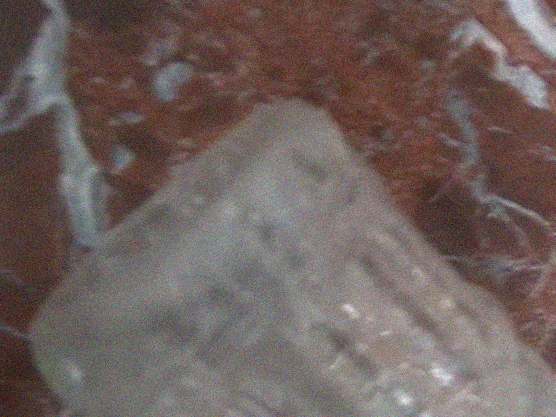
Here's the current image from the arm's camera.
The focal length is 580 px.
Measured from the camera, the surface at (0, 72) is 14 cm away.
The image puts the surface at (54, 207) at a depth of 14 cm.
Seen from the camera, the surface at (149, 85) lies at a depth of 14 cm.
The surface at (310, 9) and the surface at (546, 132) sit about 8 cm from each other.
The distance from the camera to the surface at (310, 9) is 15 cm.
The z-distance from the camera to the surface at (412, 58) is 15 cm.
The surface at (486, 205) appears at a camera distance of 16 cm.
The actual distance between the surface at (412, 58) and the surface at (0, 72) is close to 9 cm.
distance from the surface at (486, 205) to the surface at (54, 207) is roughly 10 cm
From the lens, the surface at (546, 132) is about 16 cm away.
